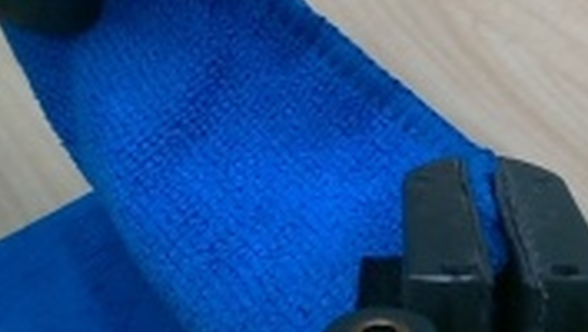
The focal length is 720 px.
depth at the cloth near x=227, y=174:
11.8 centimeters
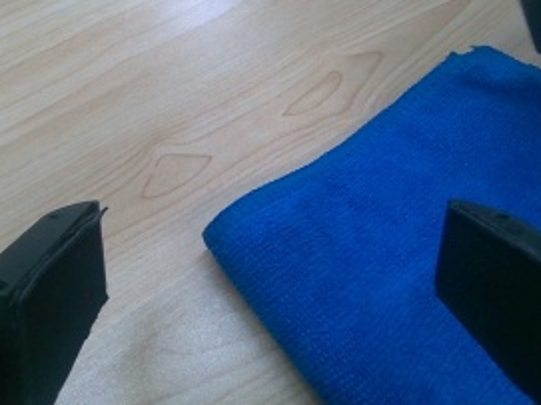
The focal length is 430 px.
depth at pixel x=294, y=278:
13.2 centimeters
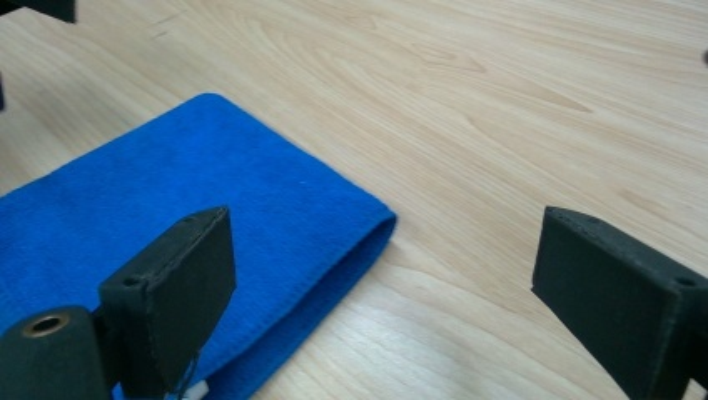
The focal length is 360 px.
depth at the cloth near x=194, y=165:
18.6 centimeters
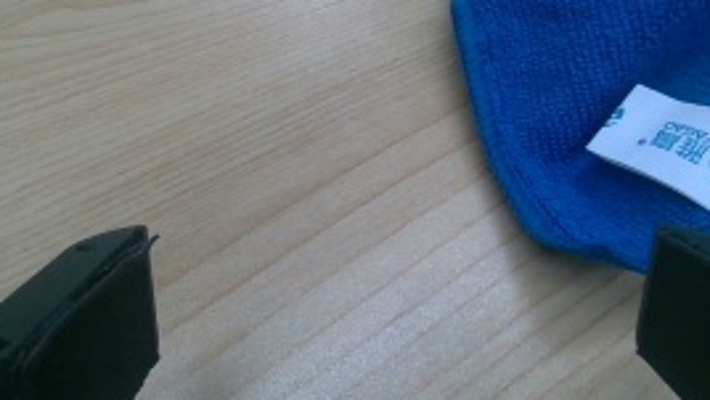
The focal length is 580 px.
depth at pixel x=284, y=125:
15.7 centimeters
